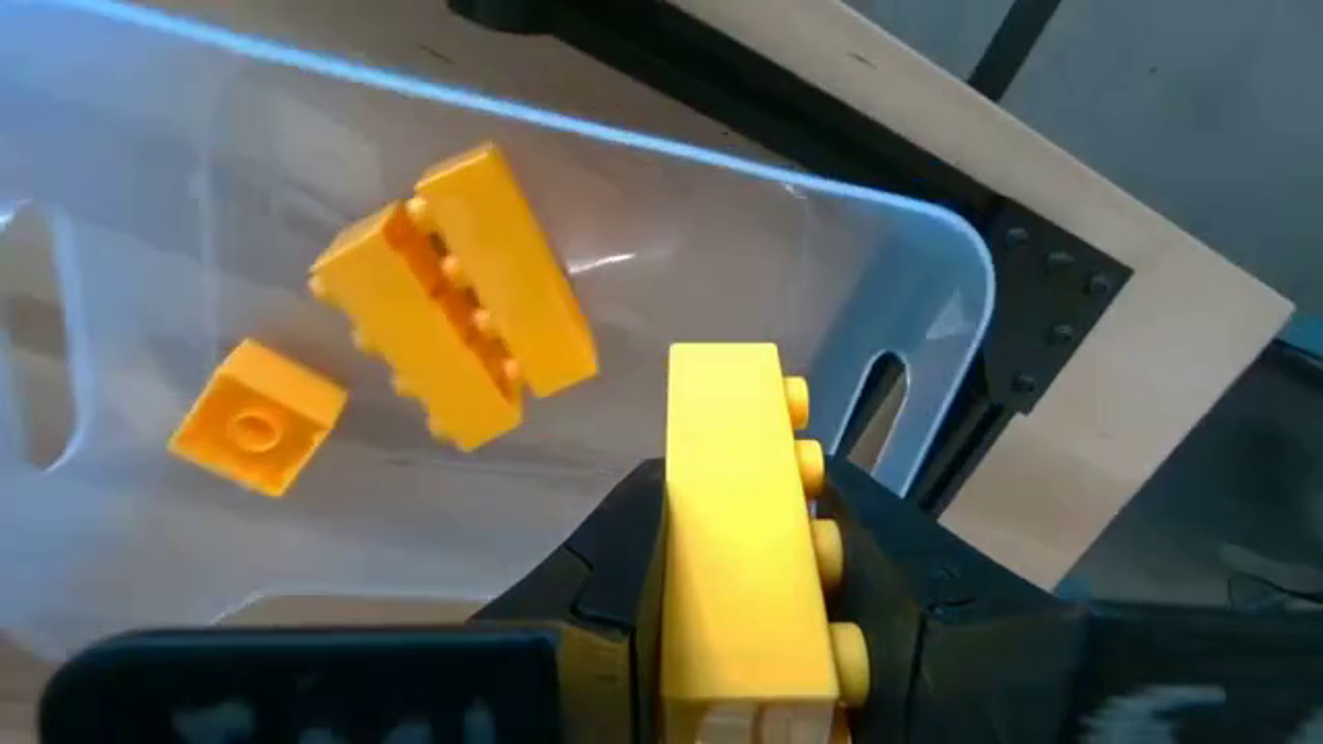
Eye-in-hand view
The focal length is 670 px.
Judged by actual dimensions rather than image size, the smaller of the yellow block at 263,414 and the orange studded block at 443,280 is the yellow block.
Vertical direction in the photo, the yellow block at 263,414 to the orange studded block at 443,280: up.
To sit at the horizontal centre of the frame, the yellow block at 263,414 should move right.
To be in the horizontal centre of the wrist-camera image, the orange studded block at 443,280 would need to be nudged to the right.
